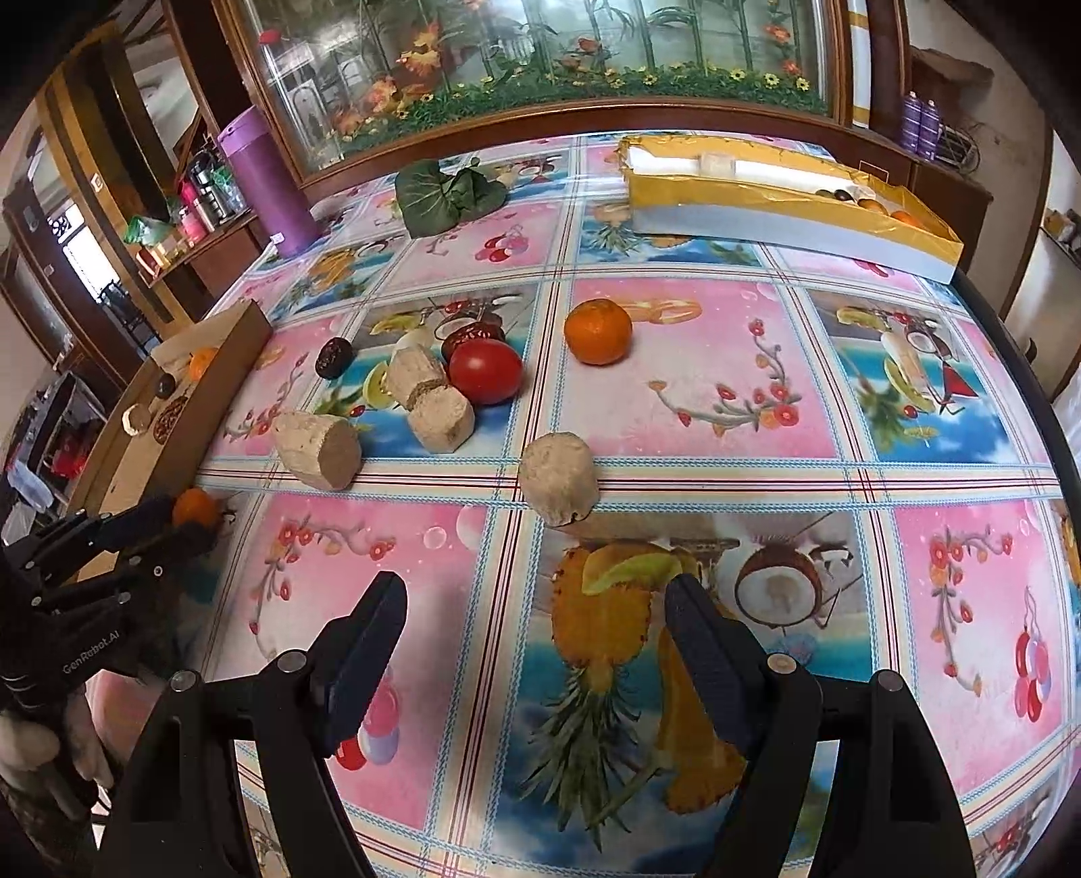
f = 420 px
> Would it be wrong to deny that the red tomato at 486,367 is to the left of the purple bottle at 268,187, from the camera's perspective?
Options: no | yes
no
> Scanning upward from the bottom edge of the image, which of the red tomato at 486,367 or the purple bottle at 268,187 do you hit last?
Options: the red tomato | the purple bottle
the purple bottle
